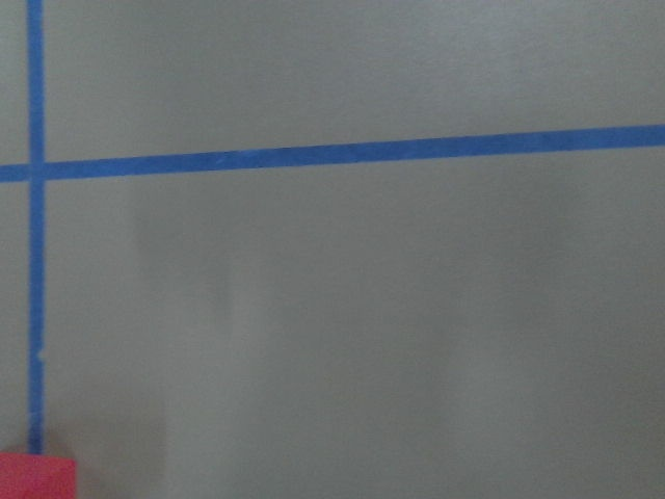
Q1. Q: distance between the spot at (523,366) and the spot at (584,332) (millimeters)?
A1. 34

Q2. How far off is the spot at (130,57) from whoever took this picture (millimeters)?
A2. 265

Q3. Tell me how far into the scene the spot at (546,161) sits, measured from the camera. (Unit: millimeters)
A3. 236

Q4. How far does the camera sit from the spot at (528,133) (millimeters)?
A4. 237

Q5. Determine whether the spot at (584,332) is located at a distance greater than 100 mm from the camera.
A5. yes

